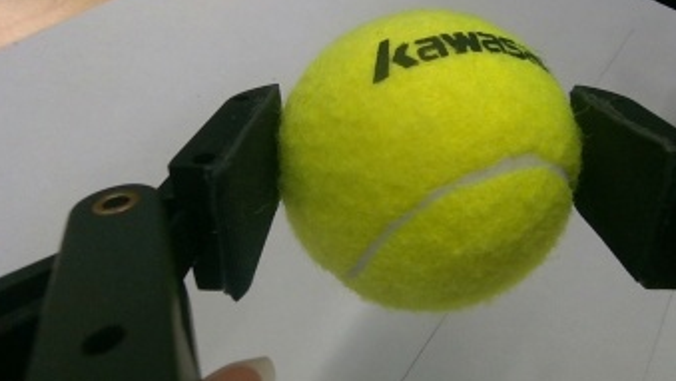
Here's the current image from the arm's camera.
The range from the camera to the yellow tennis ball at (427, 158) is 6.5 cm.
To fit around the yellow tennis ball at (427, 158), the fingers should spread 5.5 cm.
